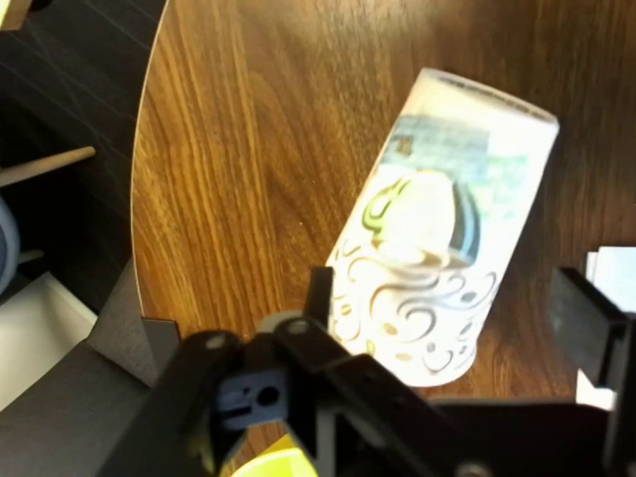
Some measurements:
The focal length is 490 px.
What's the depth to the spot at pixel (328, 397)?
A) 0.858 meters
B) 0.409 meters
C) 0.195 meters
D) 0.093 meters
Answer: D
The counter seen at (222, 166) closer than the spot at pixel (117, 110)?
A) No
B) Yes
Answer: B
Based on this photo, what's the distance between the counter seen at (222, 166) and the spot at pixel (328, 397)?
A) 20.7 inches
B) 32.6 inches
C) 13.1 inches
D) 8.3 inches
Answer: D
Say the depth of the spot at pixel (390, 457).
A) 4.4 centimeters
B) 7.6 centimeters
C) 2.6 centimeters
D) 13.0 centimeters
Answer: B
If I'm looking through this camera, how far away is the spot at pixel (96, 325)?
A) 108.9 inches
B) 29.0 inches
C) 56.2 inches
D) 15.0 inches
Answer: C
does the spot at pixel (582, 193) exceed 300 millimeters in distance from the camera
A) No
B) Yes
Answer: A
